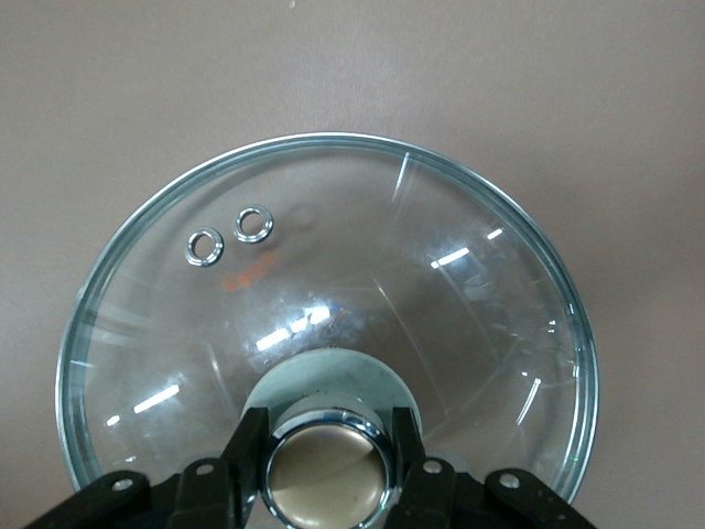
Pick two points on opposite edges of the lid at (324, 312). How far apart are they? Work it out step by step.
Actual size ≈ 26.3 cm
Opposite edges: (76, 306), (587, 320)
Size in the image = sqrt((587 - 76)^2 + (320 - 306)^2) = 511 px
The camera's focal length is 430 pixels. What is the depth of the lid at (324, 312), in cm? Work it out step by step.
Distance = focal length * actual size / size in the image = 430 * 26.3 / 511 = 22.1 cm
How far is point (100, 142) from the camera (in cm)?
20.4
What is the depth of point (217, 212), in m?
0.22
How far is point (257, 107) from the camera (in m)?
0.20
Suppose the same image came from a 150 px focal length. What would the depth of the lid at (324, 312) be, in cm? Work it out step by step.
Distance = focal length * actual size / size in the image = 150 * 26.3 / 511 = 7.7 cm
